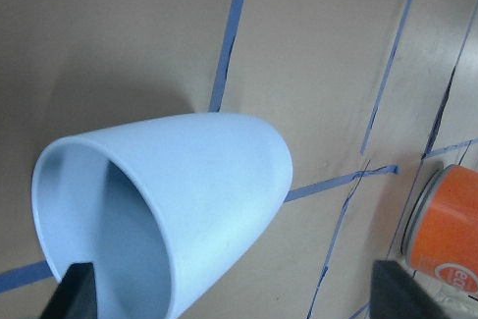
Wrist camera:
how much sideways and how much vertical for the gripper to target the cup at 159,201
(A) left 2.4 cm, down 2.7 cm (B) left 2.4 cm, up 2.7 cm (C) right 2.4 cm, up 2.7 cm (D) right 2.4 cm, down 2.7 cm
B

